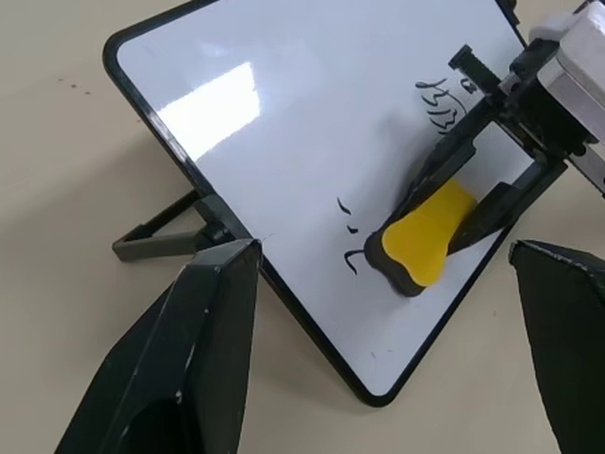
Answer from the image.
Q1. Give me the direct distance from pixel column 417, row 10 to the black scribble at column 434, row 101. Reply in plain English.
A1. Straight line: 58 millimeters.

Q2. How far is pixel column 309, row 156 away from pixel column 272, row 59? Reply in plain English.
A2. 49 millimeters

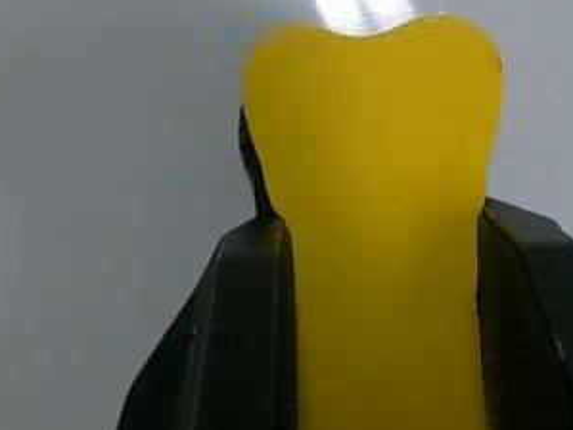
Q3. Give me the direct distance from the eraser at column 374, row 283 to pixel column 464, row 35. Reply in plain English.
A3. Straight line: 33 millimeters.

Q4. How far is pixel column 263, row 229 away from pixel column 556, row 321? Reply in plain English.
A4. 35 millimeters

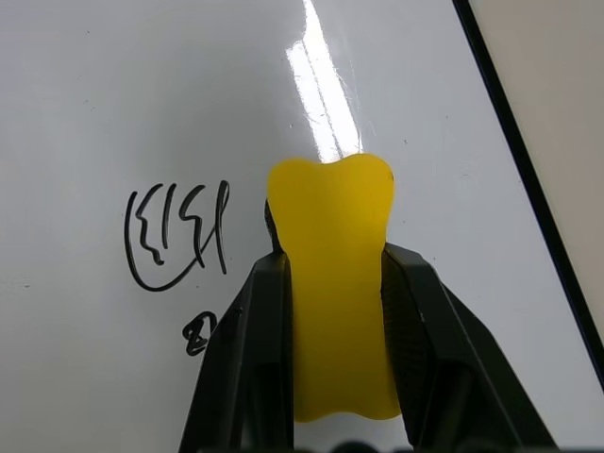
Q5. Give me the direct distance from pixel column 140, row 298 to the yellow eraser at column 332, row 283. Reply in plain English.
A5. Straight line: 67 millimeters.

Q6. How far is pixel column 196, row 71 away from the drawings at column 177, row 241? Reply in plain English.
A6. 56 millimeters

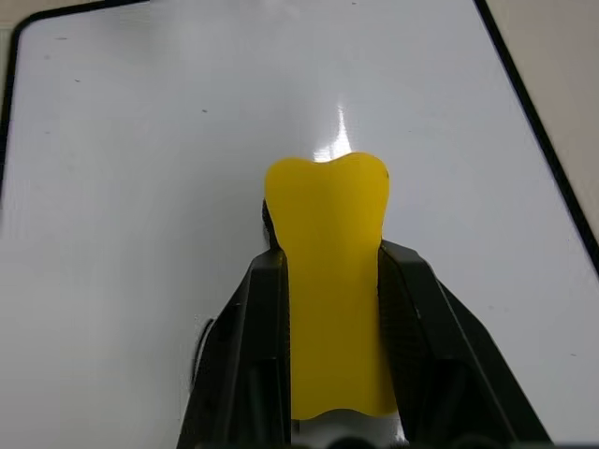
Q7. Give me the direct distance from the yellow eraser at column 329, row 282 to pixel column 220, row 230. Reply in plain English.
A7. Straight line: 44 millimeters.

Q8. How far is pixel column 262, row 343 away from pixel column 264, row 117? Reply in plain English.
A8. 91 millimeters

